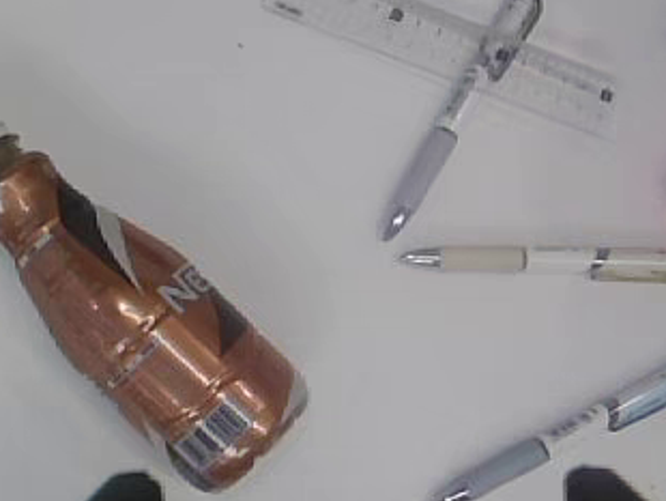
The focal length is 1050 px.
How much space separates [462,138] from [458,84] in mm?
24

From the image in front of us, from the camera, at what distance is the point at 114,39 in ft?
1.431

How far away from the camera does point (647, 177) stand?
485mm

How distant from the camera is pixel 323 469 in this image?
17.01 inches

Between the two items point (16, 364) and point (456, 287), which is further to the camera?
point (456, 287)

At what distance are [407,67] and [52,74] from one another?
0.150 meters

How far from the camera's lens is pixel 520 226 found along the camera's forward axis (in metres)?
0.467

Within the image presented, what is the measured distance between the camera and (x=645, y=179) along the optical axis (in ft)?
1.591

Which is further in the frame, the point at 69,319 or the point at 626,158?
the point at 626,158

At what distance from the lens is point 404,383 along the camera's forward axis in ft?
1.460

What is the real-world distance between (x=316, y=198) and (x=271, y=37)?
0.235 feet

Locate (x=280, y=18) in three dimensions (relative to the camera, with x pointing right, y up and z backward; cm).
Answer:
(-2.2, 9.9, -45.4)

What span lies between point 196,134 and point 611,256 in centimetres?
18.9

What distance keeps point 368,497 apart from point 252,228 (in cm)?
12.1

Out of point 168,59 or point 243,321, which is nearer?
point 243,321

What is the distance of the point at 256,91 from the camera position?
447 mm

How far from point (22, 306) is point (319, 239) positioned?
12.2cm

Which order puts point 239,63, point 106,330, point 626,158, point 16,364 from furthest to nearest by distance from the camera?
point 626,158, point 239,63, point 16,364, point 106,330

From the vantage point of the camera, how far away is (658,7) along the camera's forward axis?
49.9 centimetres

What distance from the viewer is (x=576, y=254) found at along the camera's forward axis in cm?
46.4

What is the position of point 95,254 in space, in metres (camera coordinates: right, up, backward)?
(-0.083, -0.002, -0.372)

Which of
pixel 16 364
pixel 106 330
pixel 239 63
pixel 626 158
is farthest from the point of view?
pixel 626 158

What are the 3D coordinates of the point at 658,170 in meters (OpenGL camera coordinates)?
(0.150, 0.037, -0.487)
